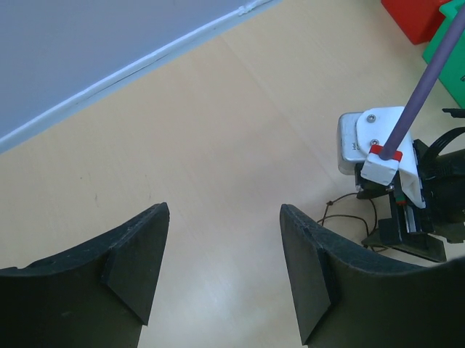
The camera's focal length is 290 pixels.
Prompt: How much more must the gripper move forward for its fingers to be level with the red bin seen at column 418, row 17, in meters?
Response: Around 0.330 m.

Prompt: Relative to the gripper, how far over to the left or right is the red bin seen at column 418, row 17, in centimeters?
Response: Right: 25.9 cm.

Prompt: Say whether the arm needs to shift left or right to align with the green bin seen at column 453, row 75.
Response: Right.

